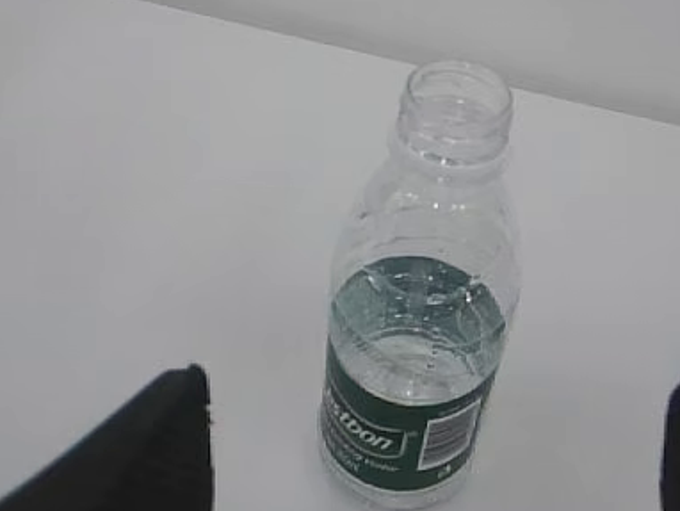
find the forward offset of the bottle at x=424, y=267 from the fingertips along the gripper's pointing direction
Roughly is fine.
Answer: Around 0.12 metres.
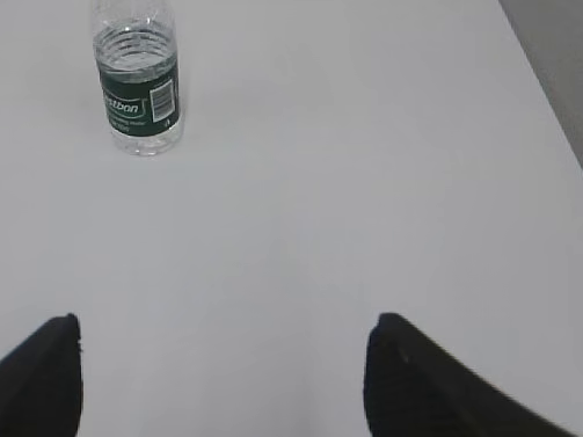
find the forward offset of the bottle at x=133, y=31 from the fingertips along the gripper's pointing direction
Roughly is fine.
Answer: Around 0.30 metres.
